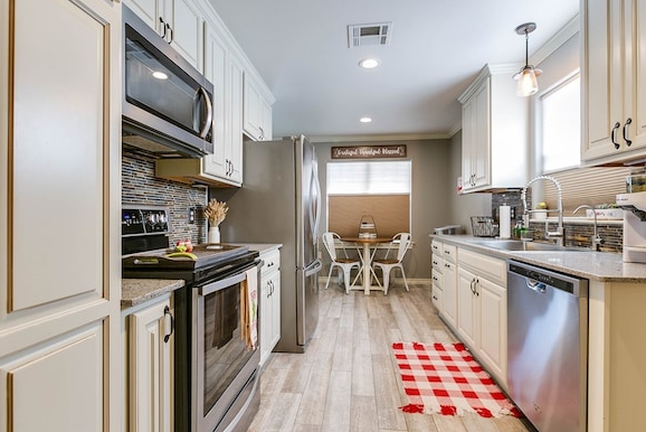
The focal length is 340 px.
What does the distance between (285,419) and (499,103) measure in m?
3.02

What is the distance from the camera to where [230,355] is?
1622mm

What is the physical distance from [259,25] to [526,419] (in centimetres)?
290

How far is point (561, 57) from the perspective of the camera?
257 centimetres

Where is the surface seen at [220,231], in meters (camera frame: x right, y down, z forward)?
(-0.87, 0.13, 2.86)

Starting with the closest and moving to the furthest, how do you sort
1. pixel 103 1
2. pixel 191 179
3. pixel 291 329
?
pixel 103 1 → pixel 191 179 → pixel 291 329

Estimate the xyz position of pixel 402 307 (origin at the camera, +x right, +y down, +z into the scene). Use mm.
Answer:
(978, 1119, 4188)

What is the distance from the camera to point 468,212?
14.8ft

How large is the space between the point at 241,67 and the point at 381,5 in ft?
4.05

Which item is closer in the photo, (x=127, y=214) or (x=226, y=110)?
(x=127, y=214)

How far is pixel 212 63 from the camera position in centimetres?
222

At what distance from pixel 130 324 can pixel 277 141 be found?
80.8 inches

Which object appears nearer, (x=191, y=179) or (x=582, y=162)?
(x=582, y=162)

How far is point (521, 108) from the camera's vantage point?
10.1 feet

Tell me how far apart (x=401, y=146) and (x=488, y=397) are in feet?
13.6

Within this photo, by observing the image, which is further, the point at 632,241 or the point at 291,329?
the point at 291,329

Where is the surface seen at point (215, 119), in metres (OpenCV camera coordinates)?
(-0.71, -0.63, 2.22)

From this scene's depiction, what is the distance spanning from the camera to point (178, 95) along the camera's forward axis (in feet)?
5.03

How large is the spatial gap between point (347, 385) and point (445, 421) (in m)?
0.64

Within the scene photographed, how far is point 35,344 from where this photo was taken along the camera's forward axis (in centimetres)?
68

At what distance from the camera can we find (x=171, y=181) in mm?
2241

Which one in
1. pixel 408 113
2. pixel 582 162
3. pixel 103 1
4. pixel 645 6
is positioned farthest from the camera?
pixel 408 113

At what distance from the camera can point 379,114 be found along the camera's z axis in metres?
4.40
